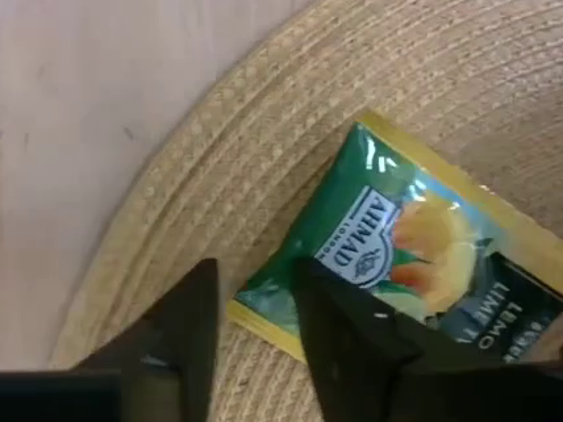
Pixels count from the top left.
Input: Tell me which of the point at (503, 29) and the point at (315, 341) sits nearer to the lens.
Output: point at (315, 341)
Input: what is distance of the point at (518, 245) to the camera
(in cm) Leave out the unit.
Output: 11.6
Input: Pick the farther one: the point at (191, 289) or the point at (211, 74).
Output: point at (211, 74)
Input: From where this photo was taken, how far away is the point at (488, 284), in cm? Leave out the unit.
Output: 11.7
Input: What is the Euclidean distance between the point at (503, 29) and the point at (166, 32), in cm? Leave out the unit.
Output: 8.9
